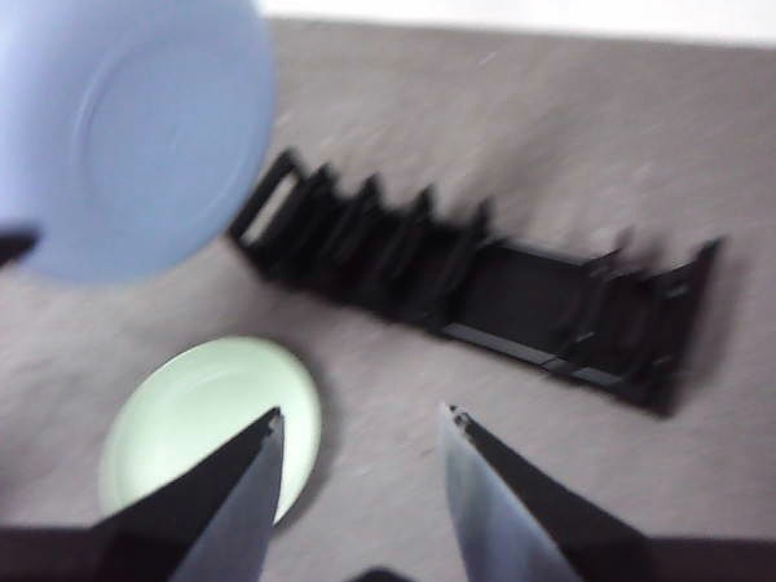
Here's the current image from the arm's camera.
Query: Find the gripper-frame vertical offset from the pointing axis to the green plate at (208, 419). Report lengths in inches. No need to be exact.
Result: In the gripper's own frame, the vertical correction needed to align with the green plate at (208, 419) is 9 in down.
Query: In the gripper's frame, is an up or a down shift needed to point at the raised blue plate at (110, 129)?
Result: To aim directly at the raised blue plate at (110, 129), the end effector must shift, in its own frame, up.
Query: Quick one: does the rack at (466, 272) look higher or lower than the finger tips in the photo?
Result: The rack at (466, 272) is higher in the photo.
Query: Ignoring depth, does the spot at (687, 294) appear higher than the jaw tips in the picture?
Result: Yes.
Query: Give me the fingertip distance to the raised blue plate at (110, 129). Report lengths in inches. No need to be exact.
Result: Right now, the raised blue plate at (110, 129) is 9 in from the gripper tips.
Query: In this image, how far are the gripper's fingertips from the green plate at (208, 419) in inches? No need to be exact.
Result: The green plate at (208, 419) lies roughly 17 in from the fingertips.
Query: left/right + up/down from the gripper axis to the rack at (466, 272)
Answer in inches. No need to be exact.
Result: In the gripper frame, pointing the fingers straight at the rack at (466, 272) calls for a shift of 3 in right and 4 in down.
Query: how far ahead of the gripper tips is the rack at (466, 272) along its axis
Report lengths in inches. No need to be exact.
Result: The rack at (466, 272) lies ahead of the gripper tips, along the gripper axis, by 16 in.
